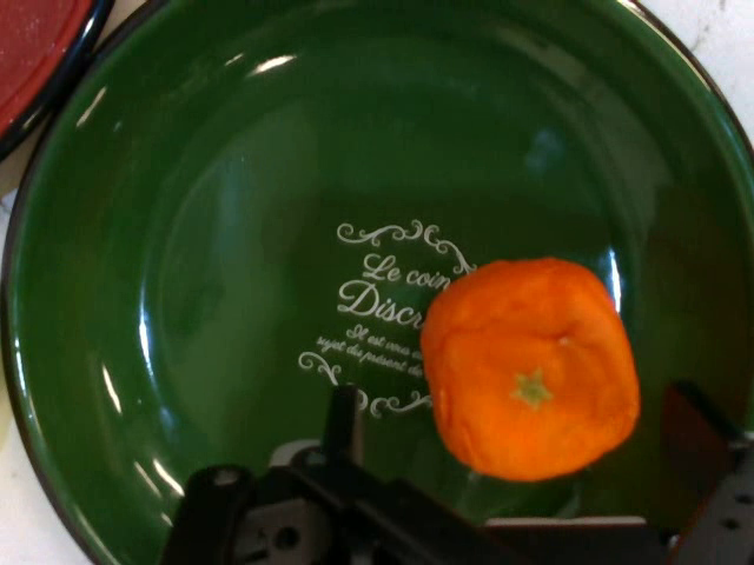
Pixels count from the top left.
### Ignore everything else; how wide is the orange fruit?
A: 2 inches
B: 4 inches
A

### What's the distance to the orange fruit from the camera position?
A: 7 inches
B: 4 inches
A

